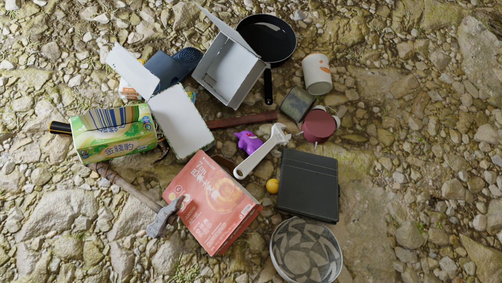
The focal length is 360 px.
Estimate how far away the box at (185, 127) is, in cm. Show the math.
Edges: (169, 87), (204, 151)
Physical size across the line of sight ≈ 19.6 cm
Size in pixels = √((204 − 169)² + (151 − 87)²) = 73 px
Distance from the camera = focal length × physical size ÷ size in pixels = 360 × 19.6 ÷ 73 = 96.7 cm
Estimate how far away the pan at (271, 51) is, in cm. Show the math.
Edges: (239, 22), (272, 103)
Physical size across the line of sight ≈ 27.8 cm
Size in pixels = √((272 − 239)² + (103 − 22)²) = 87 px
Distance from the camera = focal length × physical size ÷ size in pixels = 360 × 27.8 ÷ 87 = 115.0 cm
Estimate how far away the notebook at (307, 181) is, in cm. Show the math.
Edges: (307, 152), (307, 217)
Physical size across the line of sight ≈ 17.4 cm
Size in pixels = 217 − 152 = 65 px
Distance from the camera = focal length × physical size ÷ size in pixels = 360 × 17.4 ÷ 65 = 96.4 cm
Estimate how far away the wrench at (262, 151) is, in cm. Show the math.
Edges: (285, 125), (238, 179)
Physical size across the line of sight ≈ 19.2 cm
Size in pixels = √((285 − 238)² + (179 − 125)²) = 72 px
Distance from the camera = focal length × physical size ÷ size in pixels = 360 × 19.2 ÷ 72 = 96.0 cm
